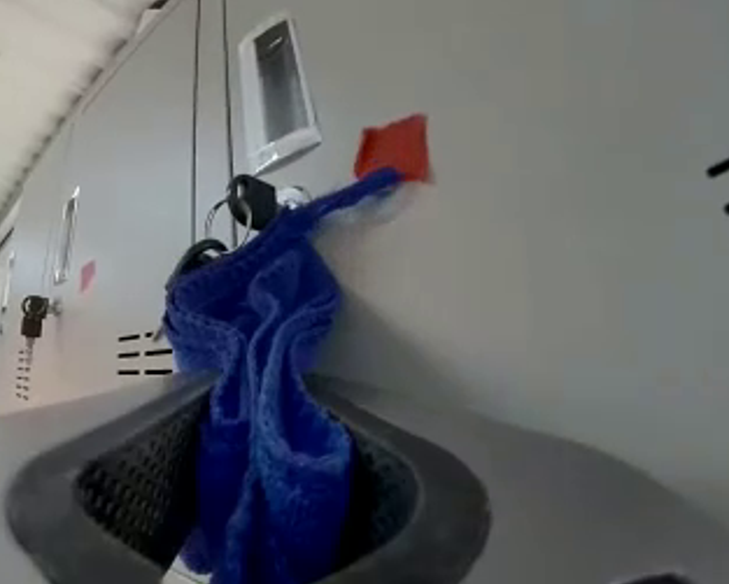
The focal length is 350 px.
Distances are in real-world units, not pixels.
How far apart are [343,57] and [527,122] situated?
9.0cm

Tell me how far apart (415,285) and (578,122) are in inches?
2.94

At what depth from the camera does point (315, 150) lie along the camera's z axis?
0.476 ft

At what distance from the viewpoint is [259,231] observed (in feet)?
0.413

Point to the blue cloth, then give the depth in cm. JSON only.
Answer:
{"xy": [262, 417], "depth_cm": 9.3}

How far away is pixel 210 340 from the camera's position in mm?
106

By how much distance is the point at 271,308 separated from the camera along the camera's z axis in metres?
0.111

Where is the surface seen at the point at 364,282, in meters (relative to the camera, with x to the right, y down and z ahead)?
(0.000, -0.003, 0.131)

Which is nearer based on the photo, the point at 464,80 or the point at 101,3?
the point at 464,80

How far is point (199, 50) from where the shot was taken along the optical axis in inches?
7.94

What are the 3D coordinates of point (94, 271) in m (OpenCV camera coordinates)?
(-0.216, -0.008, 0.233)

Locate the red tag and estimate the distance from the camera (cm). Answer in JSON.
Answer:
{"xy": [394, 147], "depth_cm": 12.9}

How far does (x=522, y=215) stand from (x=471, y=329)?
0.125 feet

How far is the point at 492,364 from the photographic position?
0.361 ft

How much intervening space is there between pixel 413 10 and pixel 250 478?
18.6 centimetres

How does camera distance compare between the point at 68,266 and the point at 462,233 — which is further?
the point at 68,266

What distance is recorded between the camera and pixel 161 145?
8.09 inches

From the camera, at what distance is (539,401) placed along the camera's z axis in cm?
10.3
